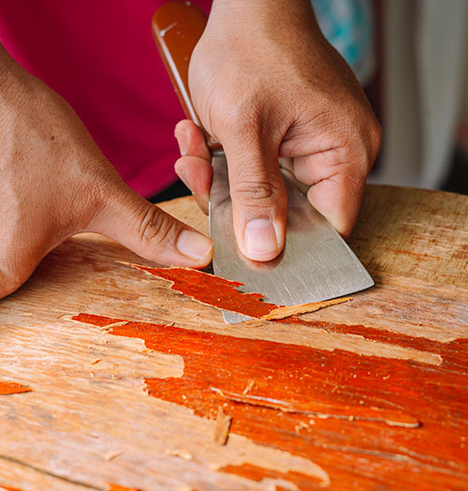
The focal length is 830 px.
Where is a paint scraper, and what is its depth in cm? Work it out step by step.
Pixel: (307, 230)
Endpoints: (155, 13), (315, 300)
Apparent size = sqrt((315 - 155)**2 + (300 - 13)**2) = 329 px
Actual size ~ 14.0 cm
Depth = focal length * actual size / apparent size = 830 * 14.0 / 329 = 35.3 cm
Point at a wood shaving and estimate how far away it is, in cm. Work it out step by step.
Pixel: (302, 308)
Endpoints: (260, 318), (352, 298)
Apparent size = sqrt((352 - 260)**2 + (318 - 298)**2) = 94 px
Actual size ~ 3.8 cm
Depth = focal length * actual size / apparent size = 830 * 3.8 / 94 = 33.6 cm
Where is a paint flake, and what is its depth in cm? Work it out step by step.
Pixel: (210, 287)
Endpoints: (131, 264), (271, 309)
Apparent size = sqrt((271 - 131)**2 + (309 - 264)**2) = 147 px
Actual size ~ 6.1 cm
Depth = focal length * actual size / apparent size = 830 * 6.1 / 147 = 34.4 cm
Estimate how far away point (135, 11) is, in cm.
44.7
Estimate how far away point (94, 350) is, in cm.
31.8
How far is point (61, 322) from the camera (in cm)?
33.4
